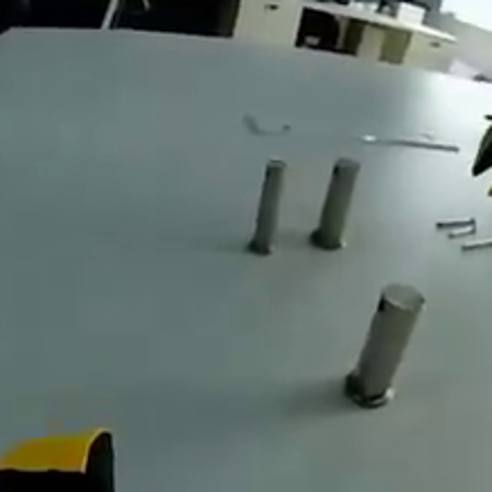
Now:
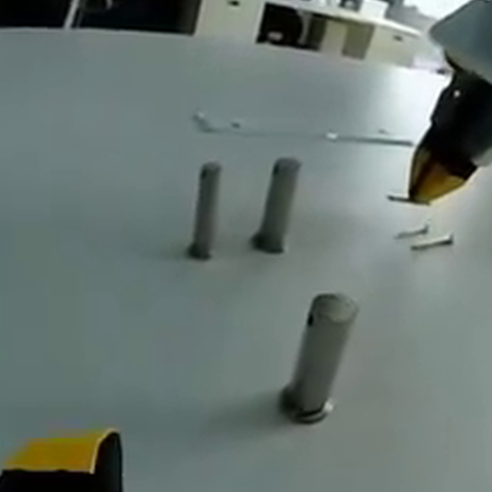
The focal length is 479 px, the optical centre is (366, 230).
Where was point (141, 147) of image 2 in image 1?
[193, 145]
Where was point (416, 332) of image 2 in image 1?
[468, 328]
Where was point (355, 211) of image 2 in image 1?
[404, 211]
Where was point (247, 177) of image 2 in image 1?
[306, 175]
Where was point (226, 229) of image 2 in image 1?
[286, 225]
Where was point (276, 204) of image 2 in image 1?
[335, 202]
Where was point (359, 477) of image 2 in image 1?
[418, 463]
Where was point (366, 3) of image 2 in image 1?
[403, 9]
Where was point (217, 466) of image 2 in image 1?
[281, 450]
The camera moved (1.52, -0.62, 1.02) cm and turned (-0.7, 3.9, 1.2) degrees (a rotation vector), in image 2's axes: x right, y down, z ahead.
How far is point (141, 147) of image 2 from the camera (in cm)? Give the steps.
In image 1: (193, 145)
Lens distortion: too large to triangulate
Depth ≈ 41.9 cm
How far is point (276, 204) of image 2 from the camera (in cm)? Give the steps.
In image 1: (335, 202)
Lens distortion: small
Corrected for the turn = (335, 202) rotated by (0.7, -3.9, -1.2) degrees = (301, 197)
Shift in x = 301 − 276 = 25 px
Pixels from centre = 301 − 366 = -65 px
Depth = (focal length × move right − pixels from centre × move ahead) ÷ shift = (479 × 1.52 − (-65) × 1.02) ÷ 25 = (728.08 − (-66.3)) ÷ 25 = 794.38 ÷ 25 = 31.8 cm
